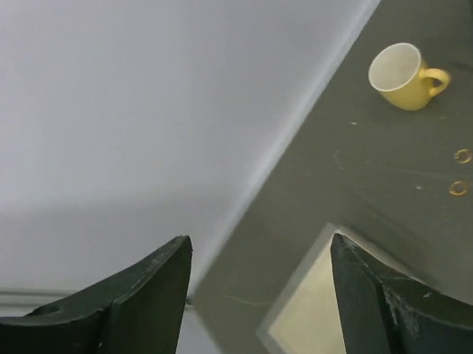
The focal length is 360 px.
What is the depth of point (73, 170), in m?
0.598
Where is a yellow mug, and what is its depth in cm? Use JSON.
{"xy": [400, 75], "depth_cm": 58.8}
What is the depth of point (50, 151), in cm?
56.2
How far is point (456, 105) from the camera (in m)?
0.573
